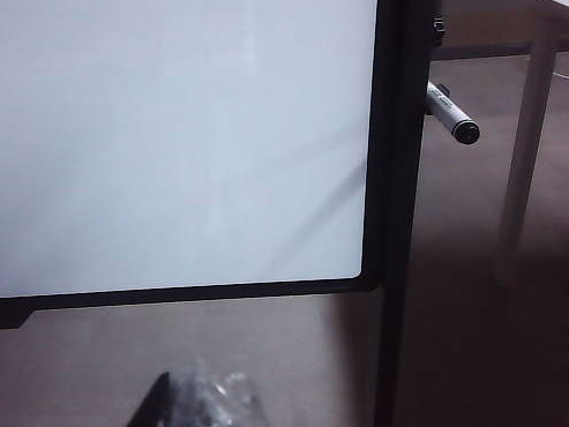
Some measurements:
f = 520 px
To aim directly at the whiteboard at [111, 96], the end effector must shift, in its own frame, down.
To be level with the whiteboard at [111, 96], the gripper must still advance 31.8 cm.
